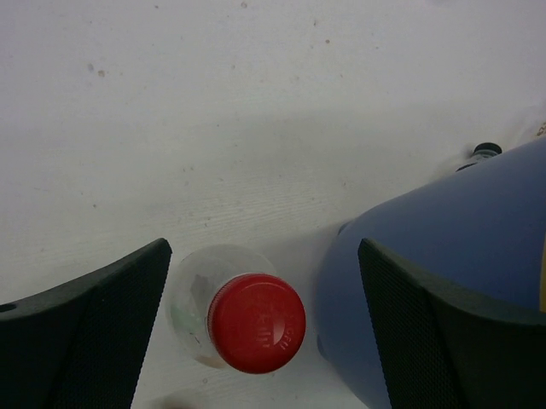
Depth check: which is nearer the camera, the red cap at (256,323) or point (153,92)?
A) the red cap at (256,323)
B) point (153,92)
A
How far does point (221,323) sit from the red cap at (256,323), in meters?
0.011 m.
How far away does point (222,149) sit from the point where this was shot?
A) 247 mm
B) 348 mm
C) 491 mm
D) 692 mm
B
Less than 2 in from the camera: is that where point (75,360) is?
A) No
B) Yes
A
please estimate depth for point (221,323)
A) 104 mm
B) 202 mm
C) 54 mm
A
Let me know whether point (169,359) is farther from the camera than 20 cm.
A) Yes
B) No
A
